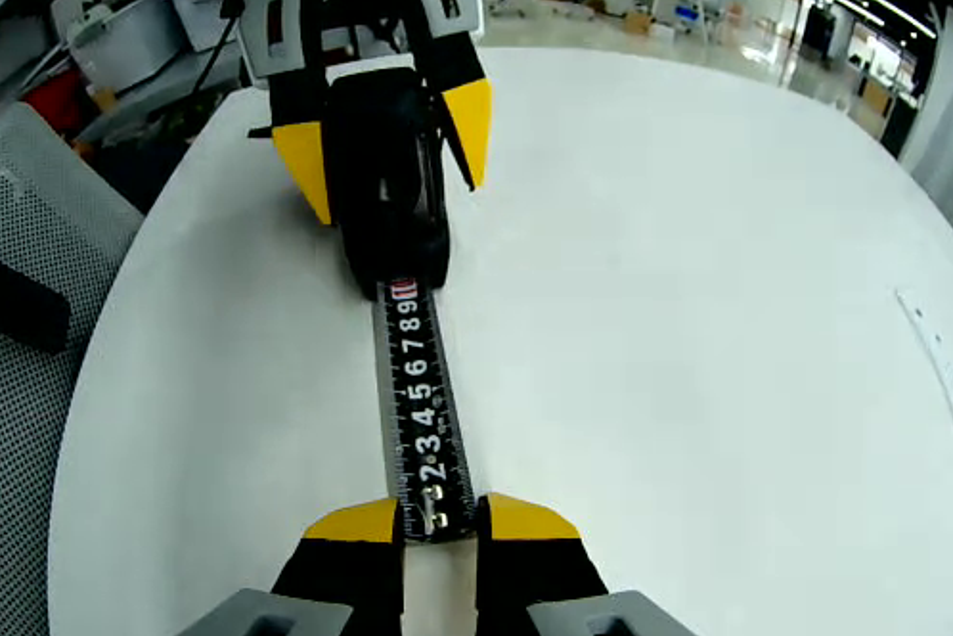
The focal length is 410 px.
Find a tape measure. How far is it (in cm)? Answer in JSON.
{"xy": [435, 495], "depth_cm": 11.6}
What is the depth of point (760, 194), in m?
0.235
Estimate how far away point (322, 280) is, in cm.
19.3
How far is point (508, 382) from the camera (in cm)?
15.4
